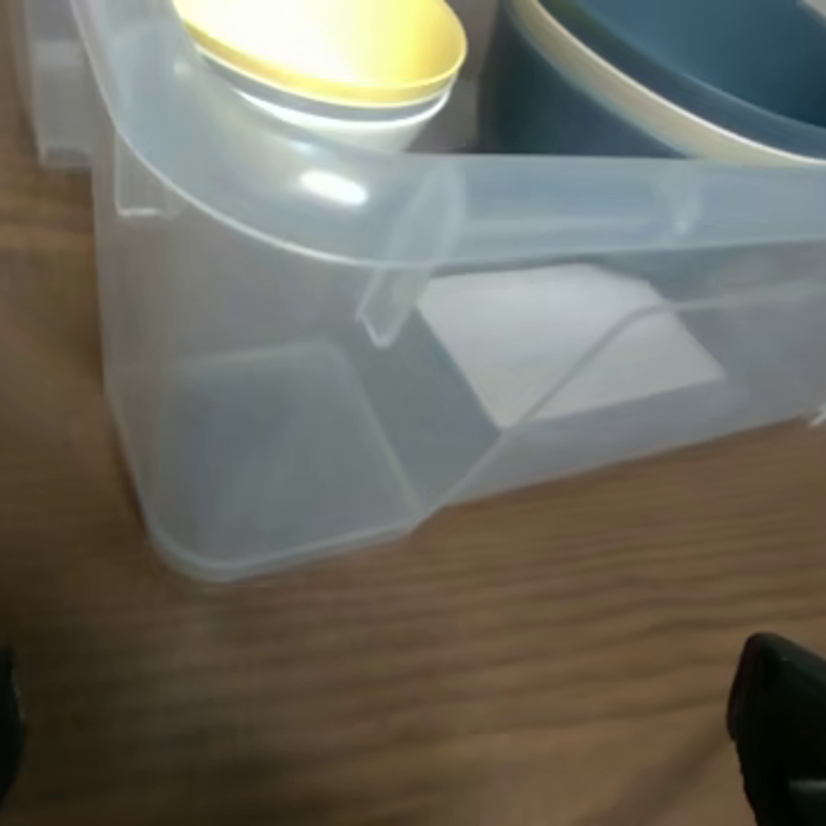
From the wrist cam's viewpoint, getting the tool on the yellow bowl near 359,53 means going up.
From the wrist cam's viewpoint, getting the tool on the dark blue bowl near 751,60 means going up.
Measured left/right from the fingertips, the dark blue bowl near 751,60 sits 7.5 inches right.
